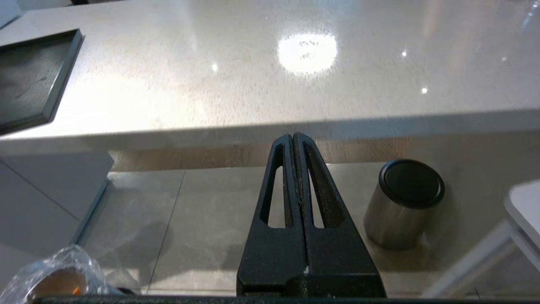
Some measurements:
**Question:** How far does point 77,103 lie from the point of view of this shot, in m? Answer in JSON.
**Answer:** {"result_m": 0.458}

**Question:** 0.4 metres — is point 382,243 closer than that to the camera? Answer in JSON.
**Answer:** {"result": false}

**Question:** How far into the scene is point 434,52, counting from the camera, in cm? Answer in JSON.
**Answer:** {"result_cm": 44.0}

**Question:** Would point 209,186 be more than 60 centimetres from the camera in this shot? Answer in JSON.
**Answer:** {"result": true}

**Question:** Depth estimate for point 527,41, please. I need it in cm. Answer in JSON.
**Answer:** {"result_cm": 43.1}

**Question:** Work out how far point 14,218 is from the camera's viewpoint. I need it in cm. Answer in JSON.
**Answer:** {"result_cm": 89.2}

